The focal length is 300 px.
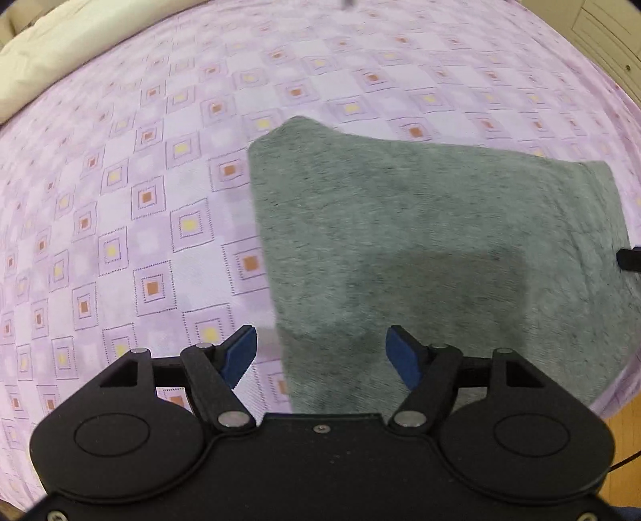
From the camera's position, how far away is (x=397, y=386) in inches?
6.51

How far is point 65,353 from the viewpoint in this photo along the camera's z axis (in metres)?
0.186

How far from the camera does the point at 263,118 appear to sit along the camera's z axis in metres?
0.244

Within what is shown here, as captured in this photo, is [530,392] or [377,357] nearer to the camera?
[530,392]

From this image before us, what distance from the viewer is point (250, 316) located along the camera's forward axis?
0.187 m

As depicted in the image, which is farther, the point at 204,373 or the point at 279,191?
the point at 279,191

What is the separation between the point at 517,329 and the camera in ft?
0.539

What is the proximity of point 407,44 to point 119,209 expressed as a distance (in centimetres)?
36.7

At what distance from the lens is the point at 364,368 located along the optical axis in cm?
16.9

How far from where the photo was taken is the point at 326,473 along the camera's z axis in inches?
1.94

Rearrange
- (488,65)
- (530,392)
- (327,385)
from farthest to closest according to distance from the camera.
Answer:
(488,65), (327,385), (530,392)

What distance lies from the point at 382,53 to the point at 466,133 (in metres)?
0.152

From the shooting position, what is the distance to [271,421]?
65mm

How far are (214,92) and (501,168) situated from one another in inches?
11.30

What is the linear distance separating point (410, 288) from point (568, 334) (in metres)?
0.126

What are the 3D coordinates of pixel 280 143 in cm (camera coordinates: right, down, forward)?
(-3.3, -10.7, 22.9)

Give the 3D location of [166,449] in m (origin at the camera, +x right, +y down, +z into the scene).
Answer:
(-0.032, 0.036, 0.050)

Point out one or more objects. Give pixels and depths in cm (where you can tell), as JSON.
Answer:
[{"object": "wardrobe panel", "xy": [609, 37]}, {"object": "purple patterned bedspread", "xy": [141, 180], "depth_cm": 23.2}, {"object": "grey-green pants", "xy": [420, 249]}]
